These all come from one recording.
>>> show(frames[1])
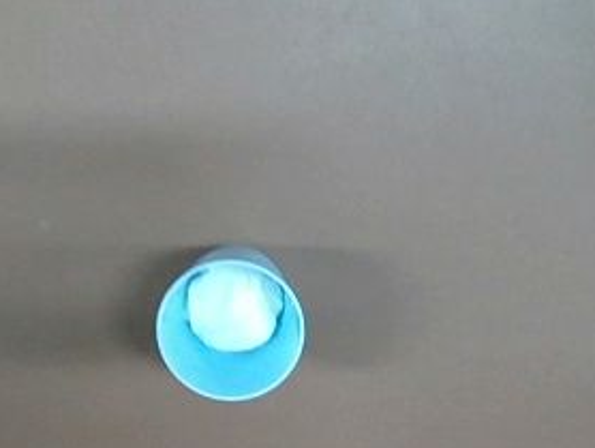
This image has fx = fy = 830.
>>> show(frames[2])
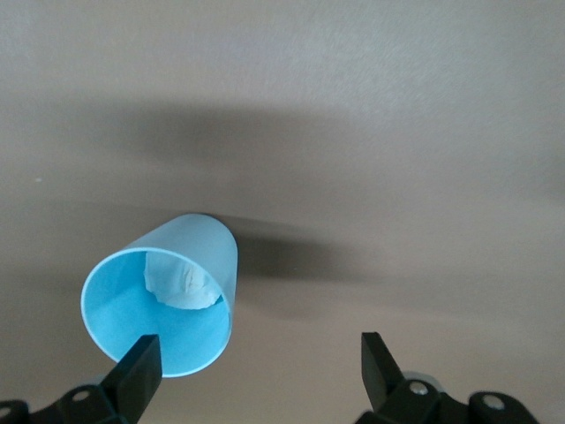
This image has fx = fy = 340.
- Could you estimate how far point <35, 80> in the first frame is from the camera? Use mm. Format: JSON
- {"result_mm": 472}
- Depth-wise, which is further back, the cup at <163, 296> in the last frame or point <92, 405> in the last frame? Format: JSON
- {"result": "cup at <163, 296> in the last frame"}
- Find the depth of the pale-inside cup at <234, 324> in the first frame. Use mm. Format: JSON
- {"result_mm": 487}
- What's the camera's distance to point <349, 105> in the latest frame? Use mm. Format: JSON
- {"result_mm": 206}
